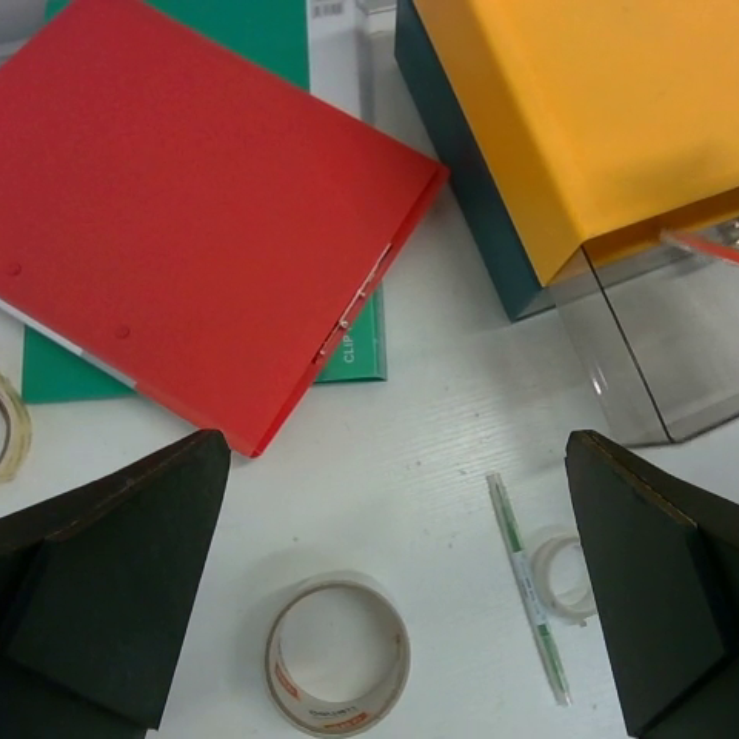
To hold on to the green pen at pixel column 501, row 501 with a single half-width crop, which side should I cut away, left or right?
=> Left
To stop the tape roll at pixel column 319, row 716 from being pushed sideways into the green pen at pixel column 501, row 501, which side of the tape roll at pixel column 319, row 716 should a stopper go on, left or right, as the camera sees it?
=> Right
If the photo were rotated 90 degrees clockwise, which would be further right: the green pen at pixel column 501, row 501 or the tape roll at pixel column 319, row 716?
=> The green pen
